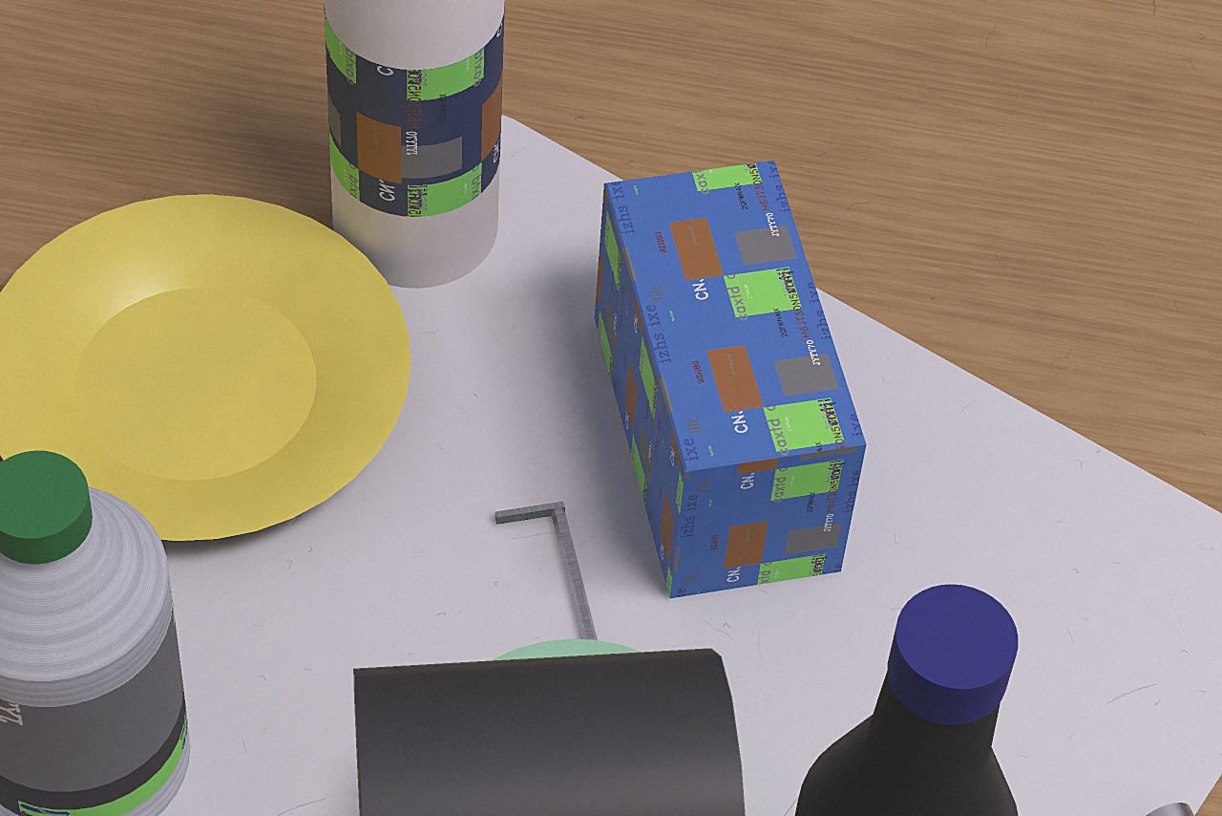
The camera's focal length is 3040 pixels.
What distance is the hex key at (566, 556) from the camera at? Reply in plain English.
Answer: The camera sees the hex key at (566, 556) at a depth of 1020mm.
Compare the depth of the box at (726, 379) and the surface at (938, 42). Which is farther? Reply in plain English.
Answer: Between the box at (726, 379) and the surface at (938, 42), the object deeper in the scene is the surface at (938, 42).
What's the z-distance of the surface at (400, 279) from the camera? Reply in plain English.
Answer: The distance from the camera to the surface at (400, 279) comes out to 1086mm.
How far away does the plate at (203, 360) sit from the point where this was shot? Reply in plain English.
Answer: The distance from the camera to the plate at (203, 360) comes out to 1061mm.
If you measured straight from the box at (726, 379) to the hex key at (566, 556) with a ruler, what would you get? Reply in plain English.
Answer: The Euclidean distance from the box at (726, 379) to the hex key at (566, 556) measures 89mm.
Say the depth of the surface at (951, 672). Reply in plain English.
Answer: The surface at (951, 672) lies at roughly 735mm from the camera.
